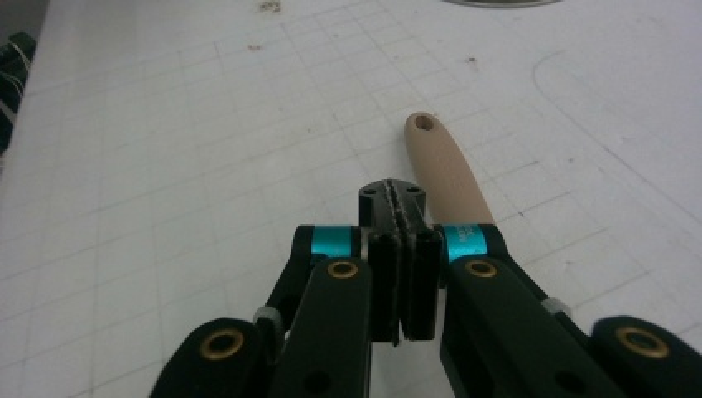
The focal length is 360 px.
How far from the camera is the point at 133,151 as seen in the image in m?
0.185

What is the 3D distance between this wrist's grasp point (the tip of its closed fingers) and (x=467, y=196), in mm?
31

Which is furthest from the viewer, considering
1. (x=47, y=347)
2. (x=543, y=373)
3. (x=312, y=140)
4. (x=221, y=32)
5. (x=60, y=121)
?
(x=221, y=32)

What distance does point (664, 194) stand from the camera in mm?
144

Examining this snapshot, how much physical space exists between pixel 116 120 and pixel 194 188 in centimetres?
8.0

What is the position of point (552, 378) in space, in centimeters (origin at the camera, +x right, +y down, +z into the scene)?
(2.5, 2.3, 4.5)

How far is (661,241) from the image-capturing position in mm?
132

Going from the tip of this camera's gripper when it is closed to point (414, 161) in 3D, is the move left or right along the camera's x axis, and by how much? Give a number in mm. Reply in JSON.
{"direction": "right", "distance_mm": 19}

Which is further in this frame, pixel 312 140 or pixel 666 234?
pixel 312 140

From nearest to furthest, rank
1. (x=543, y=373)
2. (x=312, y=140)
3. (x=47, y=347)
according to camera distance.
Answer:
(x=543, y=373), (x=47, y=347), (x=312, y=140)

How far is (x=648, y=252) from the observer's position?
5.12 inches

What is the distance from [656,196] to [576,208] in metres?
0.033

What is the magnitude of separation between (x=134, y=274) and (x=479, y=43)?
0.219 metres

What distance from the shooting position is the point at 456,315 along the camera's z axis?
0.067 m

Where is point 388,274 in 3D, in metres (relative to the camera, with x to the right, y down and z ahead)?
(0.008, 0.016, 0.075)

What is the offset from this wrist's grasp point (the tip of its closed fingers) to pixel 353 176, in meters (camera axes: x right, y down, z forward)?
(-0.008, -0.016, 0.051)

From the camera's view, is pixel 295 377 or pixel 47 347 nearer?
pixel 295 377

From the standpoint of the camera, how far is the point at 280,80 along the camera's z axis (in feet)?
0.692

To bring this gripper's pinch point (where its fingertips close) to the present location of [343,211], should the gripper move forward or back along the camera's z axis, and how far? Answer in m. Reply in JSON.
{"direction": "forward", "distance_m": 0.039}

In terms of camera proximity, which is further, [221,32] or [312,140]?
[221,32]

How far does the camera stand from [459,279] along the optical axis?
6.5cm

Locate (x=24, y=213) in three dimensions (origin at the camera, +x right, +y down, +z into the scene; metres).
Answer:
(-0.152, 0.007, 0.167)

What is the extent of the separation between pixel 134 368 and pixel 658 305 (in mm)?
177

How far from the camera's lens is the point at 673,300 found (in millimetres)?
120

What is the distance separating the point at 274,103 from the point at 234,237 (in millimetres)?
85

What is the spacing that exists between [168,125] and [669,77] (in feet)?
0.874

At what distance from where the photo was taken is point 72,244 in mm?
154
